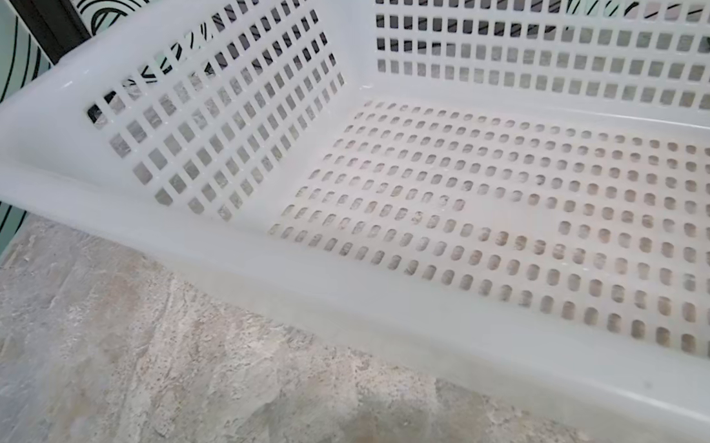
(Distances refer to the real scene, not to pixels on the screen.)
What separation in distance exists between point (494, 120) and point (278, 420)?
8.47 inches

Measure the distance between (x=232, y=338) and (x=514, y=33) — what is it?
23.7 centimetres

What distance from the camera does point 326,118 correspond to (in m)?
0.305

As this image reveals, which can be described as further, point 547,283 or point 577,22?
point 577,22

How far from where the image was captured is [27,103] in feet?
0.565

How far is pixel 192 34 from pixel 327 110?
0.334ft

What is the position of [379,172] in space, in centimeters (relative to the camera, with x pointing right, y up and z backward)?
(1.7, 2.7, -26.9)

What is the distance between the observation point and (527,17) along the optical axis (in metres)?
0.249

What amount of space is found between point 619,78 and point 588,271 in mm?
122

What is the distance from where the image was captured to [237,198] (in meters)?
0.250

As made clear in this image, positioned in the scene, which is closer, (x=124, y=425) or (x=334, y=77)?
(x=124, y=425)

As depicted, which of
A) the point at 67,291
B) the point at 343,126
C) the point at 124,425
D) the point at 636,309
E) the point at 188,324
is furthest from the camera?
the point at 343,126

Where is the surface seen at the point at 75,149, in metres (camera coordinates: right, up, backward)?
(-0.107, 0.025, -0.184)

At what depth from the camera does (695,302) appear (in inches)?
6.73

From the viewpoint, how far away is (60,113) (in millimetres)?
179

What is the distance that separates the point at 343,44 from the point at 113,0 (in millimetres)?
247

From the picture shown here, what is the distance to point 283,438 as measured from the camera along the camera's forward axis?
178 mm

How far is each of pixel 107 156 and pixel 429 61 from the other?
0.658 ft

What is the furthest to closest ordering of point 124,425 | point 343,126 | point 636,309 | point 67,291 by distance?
point 343,126
point 67,291
point 124,425
point 636,309

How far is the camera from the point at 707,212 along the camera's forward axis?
0.203 meters

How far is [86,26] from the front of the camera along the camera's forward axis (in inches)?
17.48

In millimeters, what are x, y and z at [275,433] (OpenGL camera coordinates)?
(-32, -83, -180)

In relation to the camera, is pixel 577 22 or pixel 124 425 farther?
pixel 577 22
